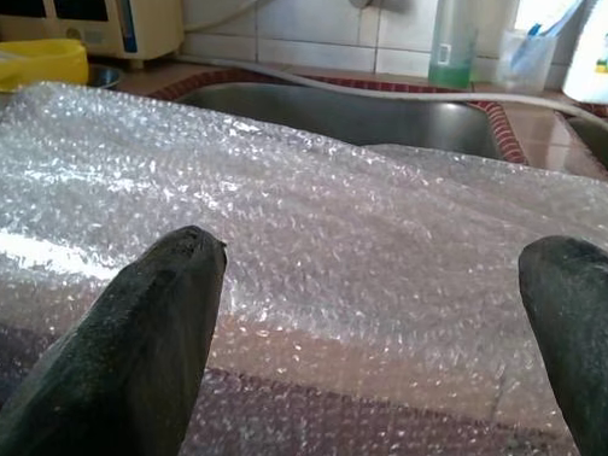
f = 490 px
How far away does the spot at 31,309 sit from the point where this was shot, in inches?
The depth is 11.8 inches.
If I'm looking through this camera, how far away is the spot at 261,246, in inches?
The spot at 261,246 sits about 10.5 inches away.
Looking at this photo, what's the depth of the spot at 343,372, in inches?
The spot at 343,372 sits about 9.9 inches away.
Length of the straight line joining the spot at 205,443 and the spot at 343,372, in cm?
It's about 16.5 centimeters.
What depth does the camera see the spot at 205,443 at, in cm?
Approximately 35.9 centimeters.
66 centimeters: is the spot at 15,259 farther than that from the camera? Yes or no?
no
